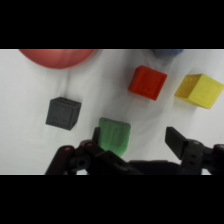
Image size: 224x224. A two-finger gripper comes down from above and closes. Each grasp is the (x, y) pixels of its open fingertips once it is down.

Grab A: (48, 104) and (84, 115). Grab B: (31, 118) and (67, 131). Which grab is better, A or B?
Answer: A

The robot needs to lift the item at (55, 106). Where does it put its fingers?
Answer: [[48, 106], [82, 119]]

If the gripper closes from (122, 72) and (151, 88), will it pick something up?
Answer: No

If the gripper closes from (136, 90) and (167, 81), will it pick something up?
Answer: No

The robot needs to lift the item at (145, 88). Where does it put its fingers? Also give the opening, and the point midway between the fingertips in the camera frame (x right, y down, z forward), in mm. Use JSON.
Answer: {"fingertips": [[127, 73], [161, 92]], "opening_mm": 89, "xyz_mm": [72, -66, 268]}

